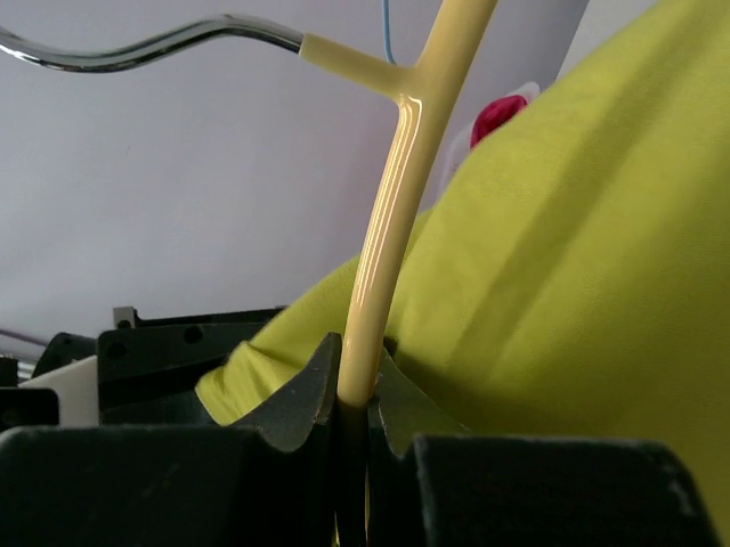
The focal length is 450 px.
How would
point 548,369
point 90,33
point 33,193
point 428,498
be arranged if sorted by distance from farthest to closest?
point 33,193 → point 90,33 → point 548,369 → point 428,498

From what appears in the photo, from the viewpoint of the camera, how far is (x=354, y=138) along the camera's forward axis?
2.632ft

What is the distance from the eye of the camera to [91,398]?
0.183 m

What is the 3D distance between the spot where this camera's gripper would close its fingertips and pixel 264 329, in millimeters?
40

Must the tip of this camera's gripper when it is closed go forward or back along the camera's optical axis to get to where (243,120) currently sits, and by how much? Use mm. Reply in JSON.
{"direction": "forward", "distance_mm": 609}

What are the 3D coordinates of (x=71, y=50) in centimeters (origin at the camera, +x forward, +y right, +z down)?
(67.7, -45.0, -34.8)

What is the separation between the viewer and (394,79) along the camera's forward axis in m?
0.078

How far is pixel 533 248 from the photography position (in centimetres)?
13.8

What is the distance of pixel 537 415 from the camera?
134 millimetres

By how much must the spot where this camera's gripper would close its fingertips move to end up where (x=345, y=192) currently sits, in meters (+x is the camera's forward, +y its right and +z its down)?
(0.681, -0.033, -0.178)

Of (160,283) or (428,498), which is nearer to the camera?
(428,498)

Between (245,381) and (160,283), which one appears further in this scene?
(160,283)

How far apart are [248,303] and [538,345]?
0.781 metres

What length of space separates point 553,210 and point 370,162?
0.712 m

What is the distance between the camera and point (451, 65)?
7.5 cm

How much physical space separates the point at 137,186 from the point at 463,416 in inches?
30.61

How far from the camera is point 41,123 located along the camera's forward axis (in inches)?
27.71

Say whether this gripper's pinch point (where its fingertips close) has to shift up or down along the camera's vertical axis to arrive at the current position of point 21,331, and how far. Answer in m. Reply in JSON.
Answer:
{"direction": "down", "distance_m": 0.078}

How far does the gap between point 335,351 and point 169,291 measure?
2.602 ft

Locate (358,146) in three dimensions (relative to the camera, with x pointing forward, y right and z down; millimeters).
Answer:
(808, -11, -237)

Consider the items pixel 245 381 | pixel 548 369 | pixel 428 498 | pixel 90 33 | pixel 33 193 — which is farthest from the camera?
pixel 33 193

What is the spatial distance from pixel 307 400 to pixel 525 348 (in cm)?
7.8

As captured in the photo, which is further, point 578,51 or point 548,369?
point 578,51

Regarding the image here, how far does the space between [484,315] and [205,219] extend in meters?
0.741

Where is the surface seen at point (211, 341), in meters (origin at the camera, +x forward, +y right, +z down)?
(0.185, -0.064, 0.027)

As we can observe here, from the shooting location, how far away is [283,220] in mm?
825

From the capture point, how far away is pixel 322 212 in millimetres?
834
